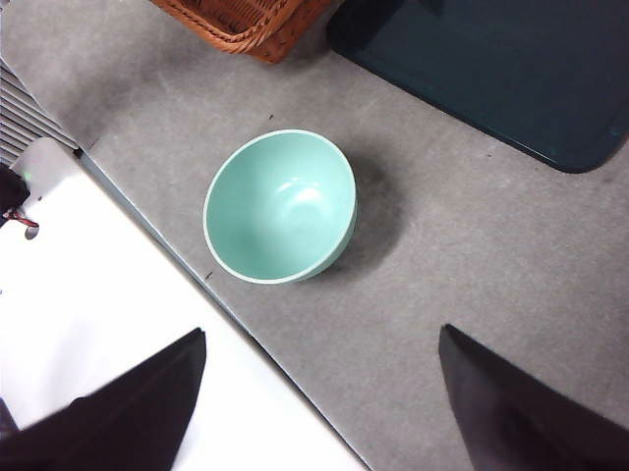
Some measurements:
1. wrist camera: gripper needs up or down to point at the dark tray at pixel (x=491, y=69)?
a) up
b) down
a
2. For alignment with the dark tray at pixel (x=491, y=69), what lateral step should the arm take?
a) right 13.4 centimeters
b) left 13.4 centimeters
a
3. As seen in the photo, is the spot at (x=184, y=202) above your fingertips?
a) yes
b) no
a
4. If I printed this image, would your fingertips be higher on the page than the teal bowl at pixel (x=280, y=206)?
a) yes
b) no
b
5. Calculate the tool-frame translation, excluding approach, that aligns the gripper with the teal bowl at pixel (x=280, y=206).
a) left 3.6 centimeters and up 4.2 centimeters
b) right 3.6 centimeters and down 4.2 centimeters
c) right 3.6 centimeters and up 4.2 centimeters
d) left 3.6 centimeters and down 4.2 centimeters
d
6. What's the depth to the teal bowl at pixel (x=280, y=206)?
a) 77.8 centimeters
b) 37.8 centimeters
b
